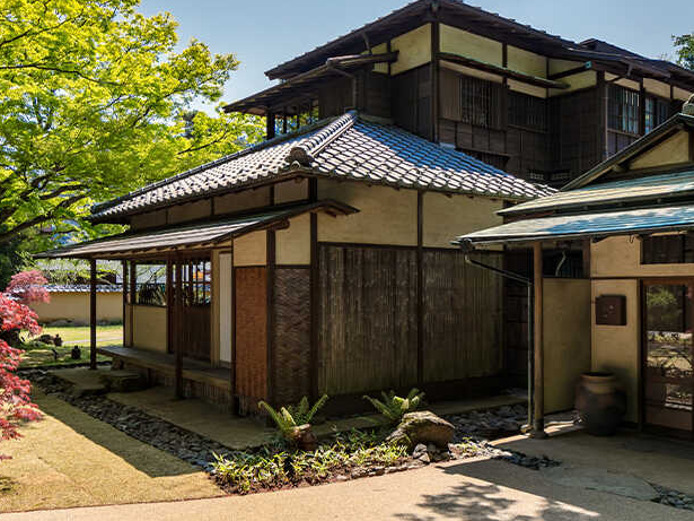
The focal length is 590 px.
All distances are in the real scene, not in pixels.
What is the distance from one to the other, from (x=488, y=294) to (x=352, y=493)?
20.5 ft

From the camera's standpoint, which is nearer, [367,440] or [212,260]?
[367,440]

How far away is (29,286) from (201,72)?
34.3 feet

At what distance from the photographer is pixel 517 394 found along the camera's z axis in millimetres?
11721

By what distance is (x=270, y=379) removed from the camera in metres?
9.02

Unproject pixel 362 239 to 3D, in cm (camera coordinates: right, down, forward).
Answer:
(27, -36, 1001)

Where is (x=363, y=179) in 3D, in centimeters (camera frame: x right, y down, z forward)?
(26, -125, 912)

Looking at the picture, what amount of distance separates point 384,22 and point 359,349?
7.54 m

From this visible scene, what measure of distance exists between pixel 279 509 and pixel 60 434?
5003 millimetres

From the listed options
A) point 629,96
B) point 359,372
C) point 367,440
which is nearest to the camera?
point 367,440

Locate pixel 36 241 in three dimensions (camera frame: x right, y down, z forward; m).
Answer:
(-12.96, -0.81, 24.92)

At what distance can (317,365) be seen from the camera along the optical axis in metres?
9.39

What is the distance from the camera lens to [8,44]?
1342 centimetres

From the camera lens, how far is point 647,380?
872 centimetres

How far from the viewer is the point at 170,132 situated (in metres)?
18.2

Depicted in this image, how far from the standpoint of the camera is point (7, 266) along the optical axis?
2837 cm

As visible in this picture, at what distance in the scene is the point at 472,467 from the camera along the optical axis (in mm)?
7348

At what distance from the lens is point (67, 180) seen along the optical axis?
17423mm

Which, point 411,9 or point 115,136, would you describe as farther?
point 115,136

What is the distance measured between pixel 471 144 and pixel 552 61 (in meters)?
3.88

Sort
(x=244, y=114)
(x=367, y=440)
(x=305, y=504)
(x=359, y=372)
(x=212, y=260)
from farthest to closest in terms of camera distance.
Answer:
1. (x=244, y=114)
2. (x=212, y=260)
3. (x=359, y=372)
4. (x=367, y=440)
5. (x=305, y=504)

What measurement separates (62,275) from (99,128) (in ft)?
68.1

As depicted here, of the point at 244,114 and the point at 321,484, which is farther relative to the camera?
the point at 244,114
